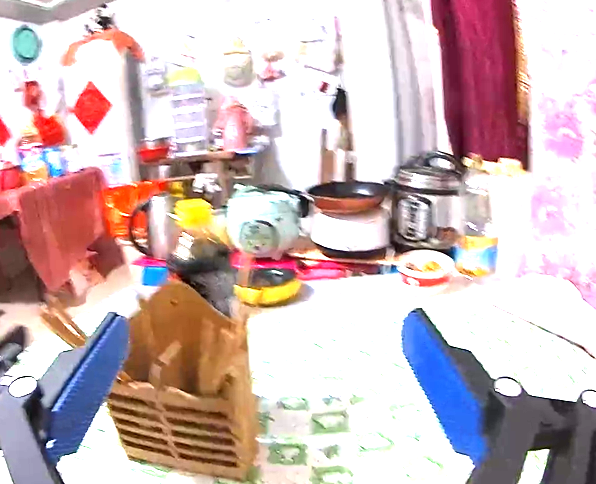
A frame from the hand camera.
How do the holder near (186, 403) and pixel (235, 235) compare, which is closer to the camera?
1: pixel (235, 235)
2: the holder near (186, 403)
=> 2
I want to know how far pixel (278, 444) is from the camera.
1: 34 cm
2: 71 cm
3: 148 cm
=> 1
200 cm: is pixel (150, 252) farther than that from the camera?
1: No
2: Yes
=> 1
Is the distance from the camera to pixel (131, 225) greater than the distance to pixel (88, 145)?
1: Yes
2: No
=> 2
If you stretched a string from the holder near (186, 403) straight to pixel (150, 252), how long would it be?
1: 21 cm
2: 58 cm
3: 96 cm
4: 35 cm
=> 3
